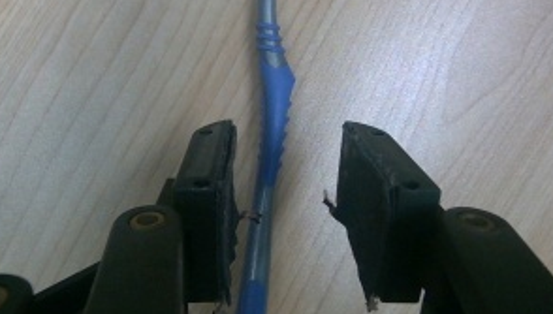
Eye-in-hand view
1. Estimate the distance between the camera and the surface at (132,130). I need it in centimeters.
13.3 cm
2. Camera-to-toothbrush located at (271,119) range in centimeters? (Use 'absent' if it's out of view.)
13.0 cm
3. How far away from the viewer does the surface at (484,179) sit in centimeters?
14.6 cm
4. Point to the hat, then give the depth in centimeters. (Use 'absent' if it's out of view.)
absent
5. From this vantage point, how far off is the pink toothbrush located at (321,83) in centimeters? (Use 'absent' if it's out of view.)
absent
